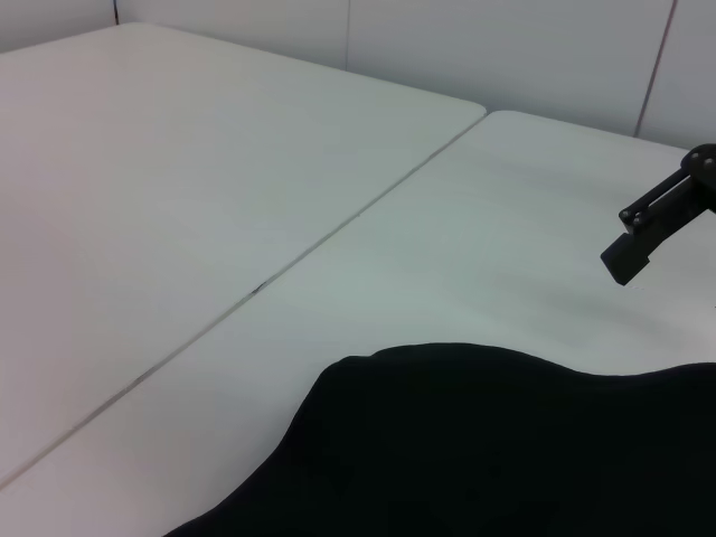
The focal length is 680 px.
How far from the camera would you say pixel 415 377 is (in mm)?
395

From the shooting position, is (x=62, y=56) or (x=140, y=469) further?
(x=62, y=56)

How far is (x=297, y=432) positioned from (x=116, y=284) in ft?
0.655

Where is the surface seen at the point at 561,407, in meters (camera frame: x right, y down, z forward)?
(0.115, 0.074, 0.375)

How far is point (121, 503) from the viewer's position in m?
0.331

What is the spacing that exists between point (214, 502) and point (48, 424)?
10.6 cm

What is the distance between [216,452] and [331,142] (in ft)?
1.410

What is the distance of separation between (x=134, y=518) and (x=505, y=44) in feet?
2.281

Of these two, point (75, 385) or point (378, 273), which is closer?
point (75, 385)

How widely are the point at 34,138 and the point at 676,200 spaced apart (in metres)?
0.579

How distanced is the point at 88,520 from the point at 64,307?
0.176 metres

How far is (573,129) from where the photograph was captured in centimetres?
79.3

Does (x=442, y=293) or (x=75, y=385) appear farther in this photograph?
(x=442, y=293)

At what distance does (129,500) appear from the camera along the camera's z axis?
1.092 ft

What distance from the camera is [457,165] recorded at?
69.1 centimetres

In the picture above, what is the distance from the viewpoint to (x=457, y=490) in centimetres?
33.4

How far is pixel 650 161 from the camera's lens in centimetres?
72.4

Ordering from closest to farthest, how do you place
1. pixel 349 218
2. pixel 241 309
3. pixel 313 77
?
pixel 241 309 → pixel 349 218 → pixel 313 77

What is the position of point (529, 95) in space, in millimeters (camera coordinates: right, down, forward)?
(219, -217, 839)

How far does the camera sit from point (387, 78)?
0.916m

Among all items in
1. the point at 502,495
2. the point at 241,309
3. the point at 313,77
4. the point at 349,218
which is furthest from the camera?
the point at 313,77

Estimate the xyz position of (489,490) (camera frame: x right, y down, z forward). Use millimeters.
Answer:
(68, 106, 334)

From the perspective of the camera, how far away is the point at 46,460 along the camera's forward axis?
1.149ft
